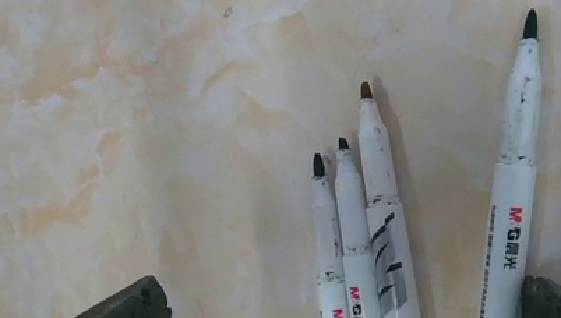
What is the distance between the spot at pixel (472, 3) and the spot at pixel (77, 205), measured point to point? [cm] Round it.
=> 17 cm
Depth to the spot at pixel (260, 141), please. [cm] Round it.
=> 19 cm
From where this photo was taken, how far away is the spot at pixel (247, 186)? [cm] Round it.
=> 19 cm
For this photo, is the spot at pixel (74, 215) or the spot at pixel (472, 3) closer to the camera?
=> the spot at pixel (472, 3)
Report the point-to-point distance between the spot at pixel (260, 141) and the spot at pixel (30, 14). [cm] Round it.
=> 13 cm
